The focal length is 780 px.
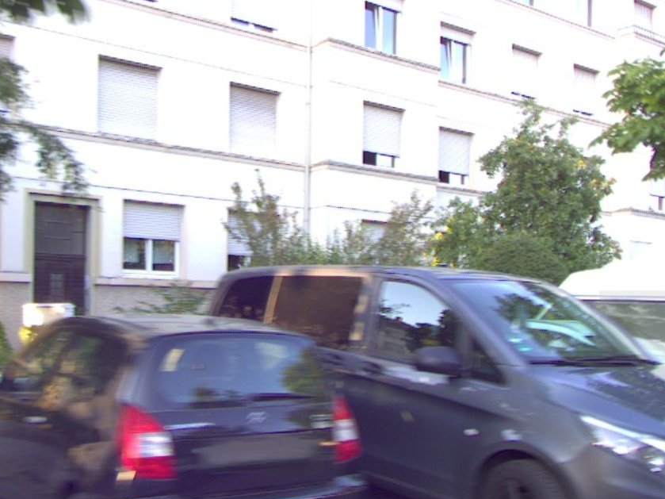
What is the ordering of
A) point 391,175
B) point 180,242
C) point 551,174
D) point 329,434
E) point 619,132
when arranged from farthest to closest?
point 391,175, point 551,174, point 180,242, point 619,132, point 329,434

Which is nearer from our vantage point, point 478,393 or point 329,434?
point 329,434

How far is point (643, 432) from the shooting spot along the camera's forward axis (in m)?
4.60

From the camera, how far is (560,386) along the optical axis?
191 inches

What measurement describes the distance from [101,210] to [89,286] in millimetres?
1629

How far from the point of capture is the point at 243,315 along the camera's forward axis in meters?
4.58

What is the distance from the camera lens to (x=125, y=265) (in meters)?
17.4

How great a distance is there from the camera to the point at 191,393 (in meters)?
3.67

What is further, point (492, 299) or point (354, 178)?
point (354, 178)

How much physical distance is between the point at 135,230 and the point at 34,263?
8.17ft

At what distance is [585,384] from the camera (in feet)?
15.6

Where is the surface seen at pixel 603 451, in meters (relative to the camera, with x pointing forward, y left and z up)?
(4.52, -1.48, -1.08)

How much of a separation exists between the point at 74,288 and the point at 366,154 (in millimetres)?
10739

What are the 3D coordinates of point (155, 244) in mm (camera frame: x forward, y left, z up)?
(18422, 4250, 124)

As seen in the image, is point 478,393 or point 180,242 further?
point 180,242

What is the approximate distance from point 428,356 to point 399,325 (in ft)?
4.03

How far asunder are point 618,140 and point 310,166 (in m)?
9.88

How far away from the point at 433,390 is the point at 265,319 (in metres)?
1.54

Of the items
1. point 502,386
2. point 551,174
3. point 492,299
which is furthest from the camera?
point 551,174

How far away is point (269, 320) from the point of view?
175 inches

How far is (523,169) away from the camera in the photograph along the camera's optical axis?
767 inches

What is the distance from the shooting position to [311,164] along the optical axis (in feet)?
67.4

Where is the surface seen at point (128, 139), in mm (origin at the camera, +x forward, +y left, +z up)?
(17315, 4601, 2389)
